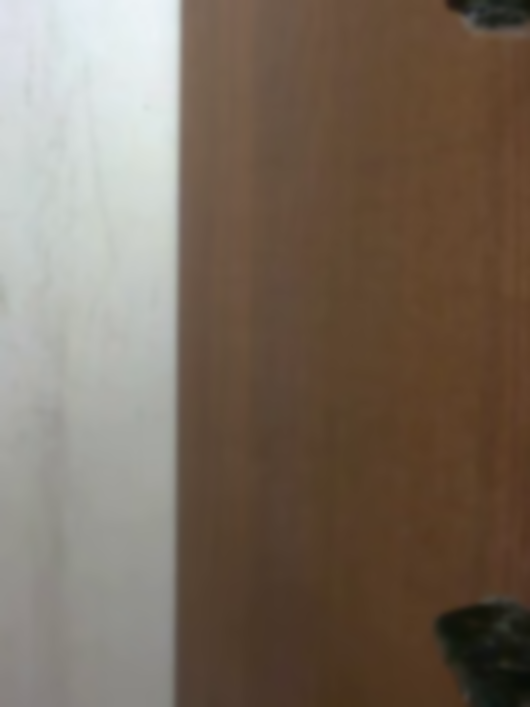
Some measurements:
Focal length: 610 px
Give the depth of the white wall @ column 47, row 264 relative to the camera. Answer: 55.2 cm
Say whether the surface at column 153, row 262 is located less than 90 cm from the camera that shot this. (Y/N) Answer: Y
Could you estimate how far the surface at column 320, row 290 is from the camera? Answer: 41.0 cm
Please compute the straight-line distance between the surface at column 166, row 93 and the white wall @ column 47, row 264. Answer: 20.6 cm
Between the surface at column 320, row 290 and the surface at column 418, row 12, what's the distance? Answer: 17.6 cm
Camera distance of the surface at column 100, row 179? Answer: 56.5 cm
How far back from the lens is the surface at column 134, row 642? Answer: 65.2 cm
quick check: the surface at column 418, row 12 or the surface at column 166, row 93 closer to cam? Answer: the surface at column 418, row 12
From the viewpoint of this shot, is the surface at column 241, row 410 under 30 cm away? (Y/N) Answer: N
